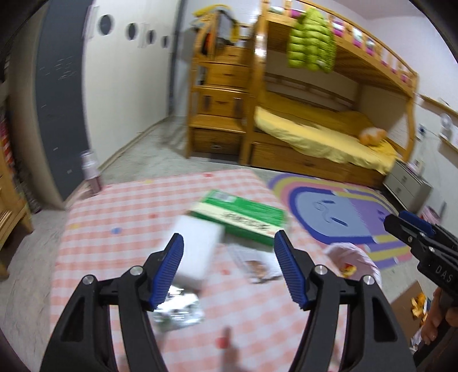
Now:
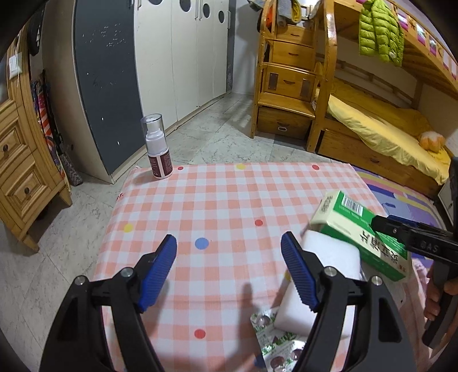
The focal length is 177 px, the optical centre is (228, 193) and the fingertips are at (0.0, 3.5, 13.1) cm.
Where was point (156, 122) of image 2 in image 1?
[89, 155]
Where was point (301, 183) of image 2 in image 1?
[192, 188]
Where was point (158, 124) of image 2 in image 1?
[88, 156]
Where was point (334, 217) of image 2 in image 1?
[202, 206]
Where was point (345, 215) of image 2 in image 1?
[214, 203]
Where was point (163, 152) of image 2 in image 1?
[95, 175]
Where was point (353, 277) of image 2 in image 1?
[206, 243]
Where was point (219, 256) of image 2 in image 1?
[124, 237]
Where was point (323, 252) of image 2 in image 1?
[184, 229]
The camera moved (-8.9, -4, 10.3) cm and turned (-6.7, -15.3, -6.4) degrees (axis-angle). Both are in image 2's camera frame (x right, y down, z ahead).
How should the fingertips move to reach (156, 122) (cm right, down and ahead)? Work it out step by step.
Same point in image 1: (89, 155)
Lens distortion: too large to triangulate
Estimated depth ≈ 20.6 cm
Right of the camera ≈ -9.5 cm
Down from the camera ≈ -9.4 cm
From the fingertips = (right, down, depth) − fingertips = (-9.5, -9.4, 20.6) − (0.0, 3.5, 13.1) = (-9.5, -12.9, 7.5) cm
Between the fingers? no
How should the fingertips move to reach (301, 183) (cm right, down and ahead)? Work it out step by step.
Same point in image 1: (192, 188)
Lens distortion: too large to triangulate
Estimated depth ≈ 25.8 cm
Right of the camera ≈ 11.4 cm
Down from the camera ≈ -1.5 cm
From the fingertips = (right, down, depth) − fingertips = (11.4, -1.5, 25.8) − (0.0, 3.5, 13.1) = (11.4, -5.0, 12.7) cm
Between the fingers? no
